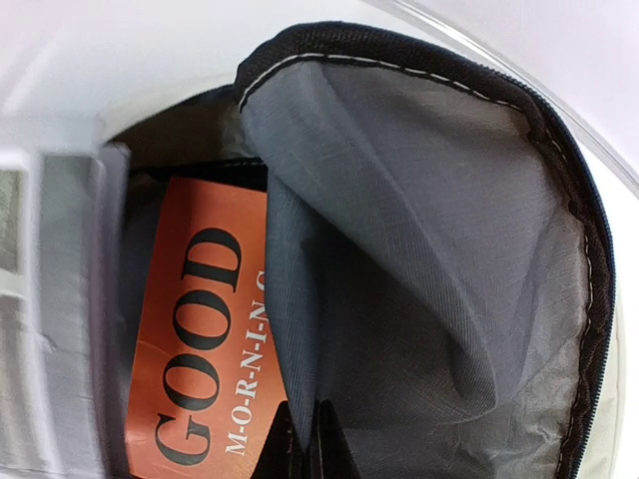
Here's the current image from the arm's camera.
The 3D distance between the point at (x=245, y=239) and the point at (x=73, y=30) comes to 0.309 meters.
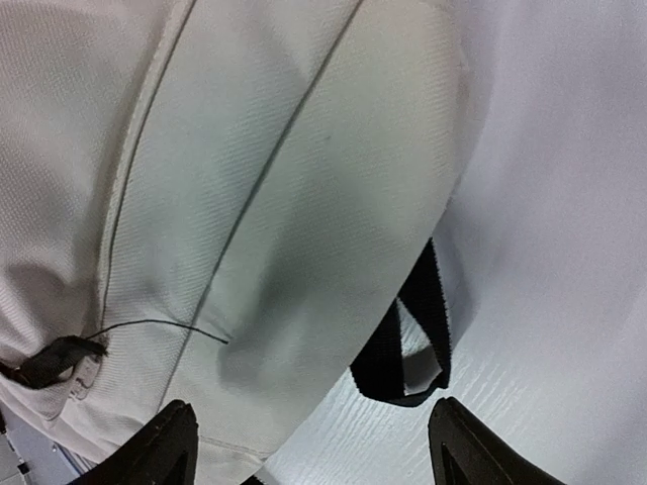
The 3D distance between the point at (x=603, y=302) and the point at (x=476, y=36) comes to 0.129 meters.
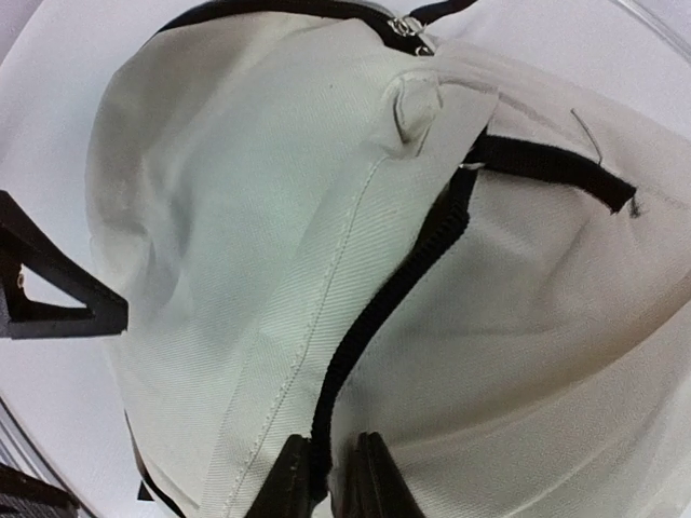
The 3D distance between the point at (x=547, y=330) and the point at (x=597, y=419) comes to 0.066 meters.
